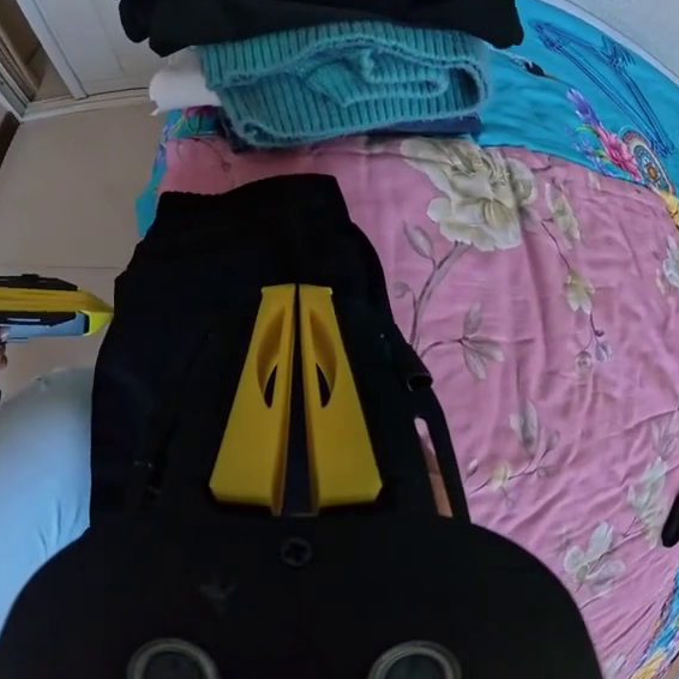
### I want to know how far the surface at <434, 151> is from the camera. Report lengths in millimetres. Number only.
333

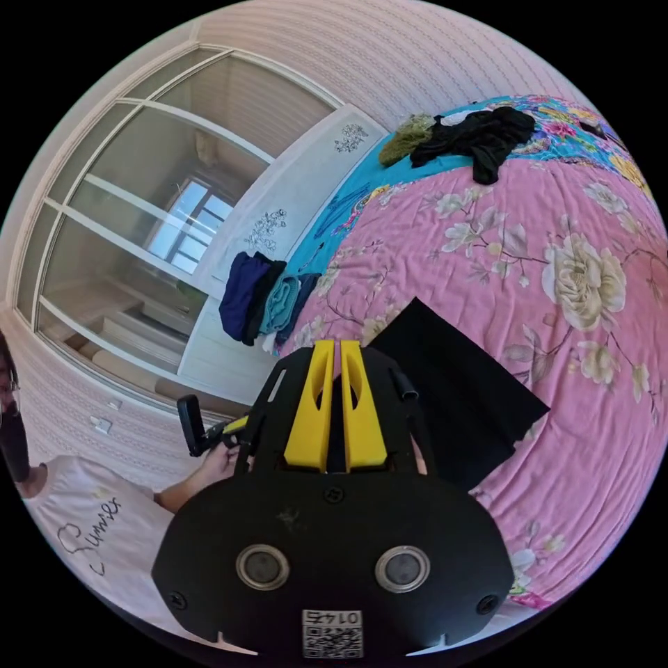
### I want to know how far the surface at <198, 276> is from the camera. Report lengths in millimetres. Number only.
997

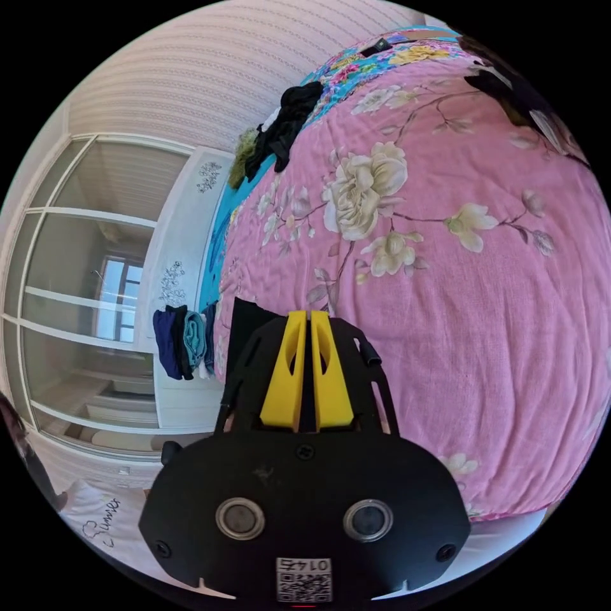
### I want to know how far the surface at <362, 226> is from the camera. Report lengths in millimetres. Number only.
219

